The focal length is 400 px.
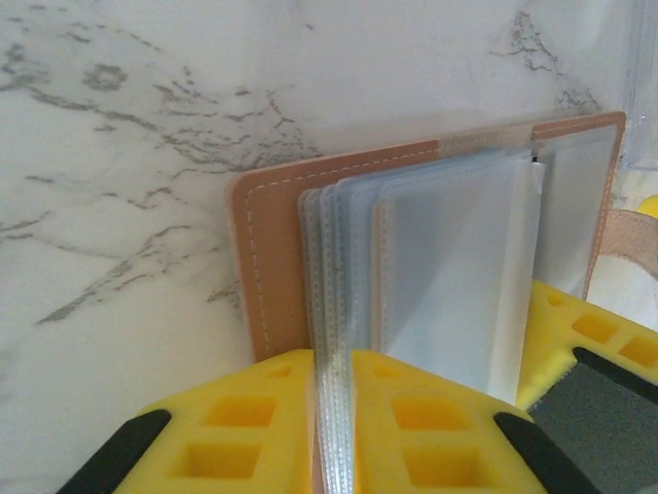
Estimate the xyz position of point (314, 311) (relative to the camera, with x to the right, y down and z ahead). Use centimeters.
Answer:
(-0.3, 1.5, 9.3)

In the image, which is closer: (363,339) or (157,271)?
(157,271)

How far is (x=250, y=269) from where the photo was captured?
0.274ft

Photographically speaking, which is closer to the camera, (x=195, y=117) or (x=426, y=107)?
(x=195, y=117)

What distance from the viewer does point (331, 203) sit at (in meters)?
0.085

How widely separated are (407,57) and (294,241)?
5.2 centimetres

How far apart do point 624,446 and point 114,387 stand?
12.0 centimetres

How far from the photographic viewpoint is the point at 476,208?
0.343 feet

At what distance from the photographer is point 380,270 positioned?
9.3 centimetres

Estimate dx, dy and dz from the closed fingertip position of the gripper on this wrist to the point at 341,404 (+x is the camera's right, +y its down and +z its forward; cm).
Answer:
(0.3, 1.1, 0.6)

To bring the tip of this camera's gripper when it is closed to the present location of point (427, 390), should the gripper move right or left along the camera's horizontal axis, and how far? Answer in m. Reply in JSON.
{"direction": "right", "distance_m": 0.017}

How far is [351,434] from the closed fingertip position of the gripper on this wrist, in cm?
2.2

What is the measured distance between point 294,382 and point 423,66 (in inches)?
3.11

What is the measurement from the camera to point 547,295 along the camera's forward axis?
5.01 inches

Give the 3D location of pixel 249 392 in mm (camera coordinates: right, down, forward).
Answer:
(-14, 26, 71)

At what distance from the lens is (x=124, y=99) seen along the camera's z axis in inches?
2.57

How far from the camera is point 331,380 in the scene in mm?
99

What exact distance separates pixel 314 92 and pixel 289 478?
0.230 feet

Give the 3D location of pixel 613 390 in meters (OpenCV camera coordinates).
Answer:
(0.071, 0.036, 0.099)

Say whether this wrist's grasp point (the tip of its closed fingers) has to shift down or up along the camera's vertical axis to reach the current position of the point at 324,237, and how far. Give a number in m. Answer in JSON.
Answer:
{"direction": "up", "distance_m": 0.031}

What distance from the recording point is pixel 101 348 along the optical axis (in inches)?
2.89

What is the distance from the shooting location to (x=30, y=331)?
66 mm

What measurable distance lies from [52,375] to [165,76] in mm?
55

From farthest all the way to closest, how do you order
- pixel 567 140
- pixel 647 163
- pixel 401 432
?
pixel 647 163
pixel 567 140
pixel 401 432

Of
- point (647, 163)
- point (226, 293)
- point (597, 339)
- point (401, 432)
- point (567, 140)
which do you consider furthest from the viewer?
point (647, 163)

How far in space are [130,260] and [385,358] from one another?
0.053 metres

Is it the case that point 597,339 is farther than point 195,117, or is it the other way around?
point 597,339
